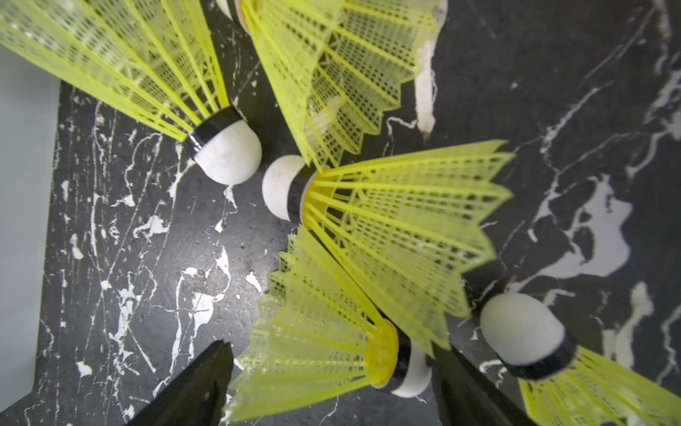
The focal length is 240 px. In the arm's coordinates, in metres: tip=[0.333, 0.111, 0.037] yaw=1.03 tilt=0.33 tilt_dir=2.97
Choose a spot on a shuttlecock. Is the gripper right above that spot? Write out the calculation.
Shuttlecock: pixel (133, 50)
Where the gripper would land: (338, 313)
Gap right in the picture ≈ -0.061 m
Gap up in the picture ≈ 0.100 m
Picture right, in the arm's axes = (cos(yaw), sin(yaw)) = (cos(1.03), sin(1.03)) = (0.515, 0.857)
Picture up, in the arm's axes = (-sin(yaw), cos(yaw)) = (-0.857, 0.515)
Move = gap right × picture right + gap up × picture up = -0.061 × (0.515, 0.857) + 0.100 × (-0.857, 0.515) = (-0.117, -0.001) m
Goal = tip + move = (0.333, 0.111) + (-0.117, -0.001) = (0.216, 0.110) m
Distance to move = √((-0.117)² + (-0.001)²) = 0.117 m
Lined up (within 0.02 m)? 0.117 ≥ 0.02, so no
